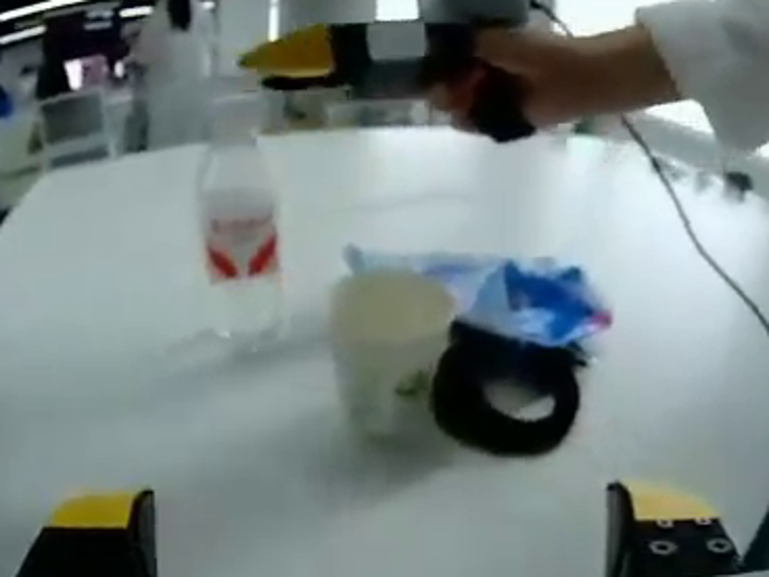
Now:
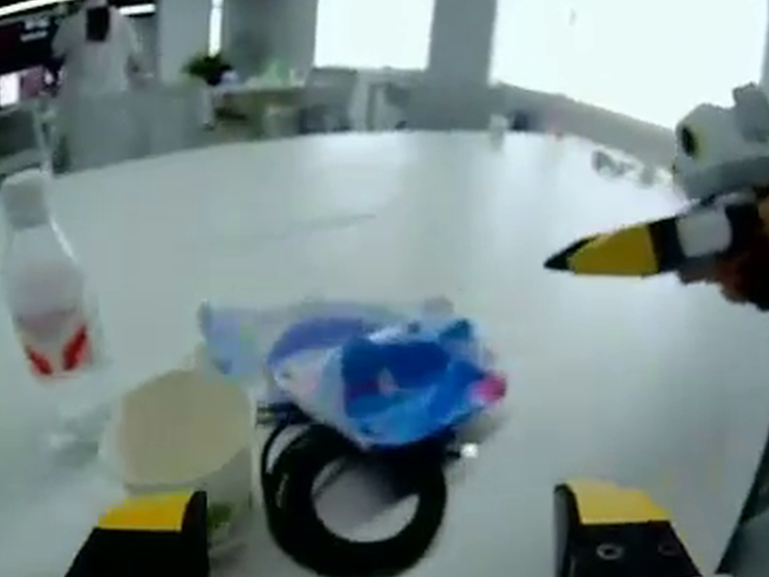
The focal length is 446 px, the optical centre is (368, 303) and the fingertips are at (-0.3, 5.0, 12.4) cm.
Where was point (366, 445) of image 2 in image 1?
[523, 342]
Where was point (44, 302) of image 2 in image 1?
[239, 211]
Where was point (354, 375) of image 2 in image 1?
[510, 289]
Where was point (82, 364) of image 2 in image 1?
[266, 272]
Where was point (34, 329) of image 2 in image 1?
[230, 232]
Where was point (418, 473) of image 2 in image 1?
[553, 376]
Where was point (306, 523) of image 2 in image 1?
[472, 403]
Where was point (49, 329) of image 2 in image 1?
[242, 234]
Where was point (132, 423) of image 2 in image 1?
[345, 304]
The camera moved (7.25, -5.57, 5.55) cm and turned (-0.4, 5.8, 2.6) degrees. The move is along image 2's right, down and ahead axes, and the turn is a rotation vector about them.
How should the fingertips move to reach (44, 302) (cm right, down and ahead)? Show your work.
Match in image 1: (239, 211)
Lens distortion: too large to triangulate
Depth ≈ 19.3 cm
Right of the camera ≈ -17.4 cm
Down from the camera ≈ -0.1 cm
From the fingertips = (right, down, depth) - fingertips = (-17.4, -0.1, 19.3) - (-0.3, 5.0, 12.4) = (-17.1, -5.1, 6.9) cm
Between the fingers? no
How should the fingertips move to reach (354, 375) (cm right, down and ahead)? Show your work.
Match in image 1: (510, 289)
Lens distortion: small
With the camera's turn undone = (510, 289) rotated by (0.4, -5.8, -2.6) degrees = (461, 281)
Shift in x = 461 - 354 = 107 px
Pixels from centre = 461 - 368 = 93 px
Depth = (focal length × move right - pixels from centre × move ahead) / shift = (446 × 7.25 - 93 × 5.55) / 107 = (3233.5 - 516.15) / 107 = 2717.35 / 107 = 25.4 cm
Right of the camera = (x - centre x) × depth / focal length = (354 - 368) × 25.4 / 446 = -0.8 cm
Down from the camera = (y - centre y) × depth / focal length = (375 - 303) × 25.4 / 446 = 4.1 cm
From the fingertips = (right, down, depth) - fingertips = (-0.8, 4.1, 25.4) - (-0.3, 5.0, 12.4) = (-0.5, -0.9, 13.0) cm
Between the fingers? no
